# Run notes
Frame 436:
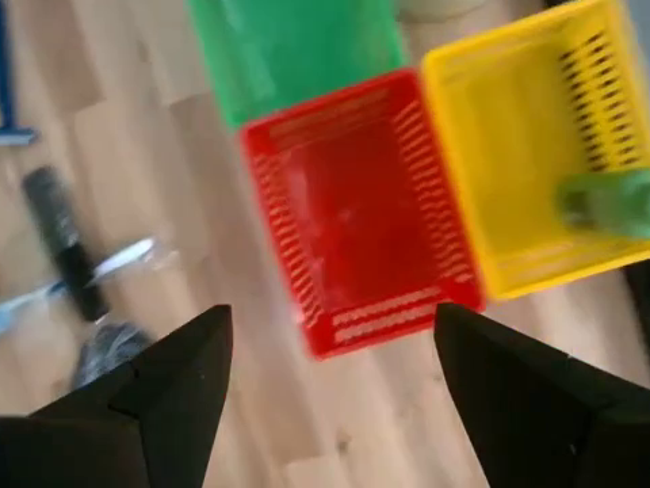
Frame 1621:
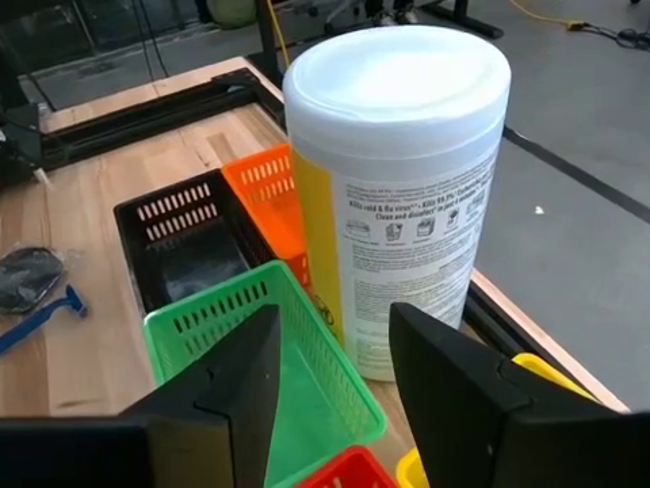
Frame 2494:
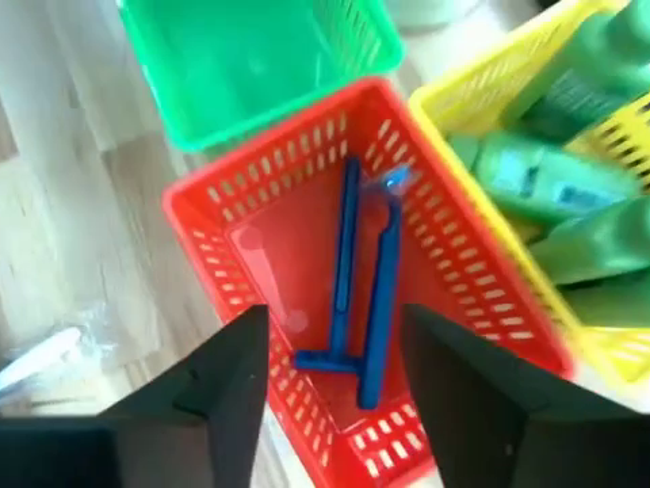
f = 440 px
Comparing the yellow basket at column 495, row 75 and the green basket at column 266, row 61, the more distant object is the green basket.
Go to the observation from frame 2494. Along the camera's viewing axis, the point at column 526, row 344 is 19.8 cm out.
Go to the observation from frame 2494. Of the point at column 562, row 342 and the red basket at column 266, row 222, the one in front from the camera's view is the point at column 562, row 342.
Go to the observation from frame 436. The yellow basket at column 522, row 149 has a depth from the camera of 31.5 cm.
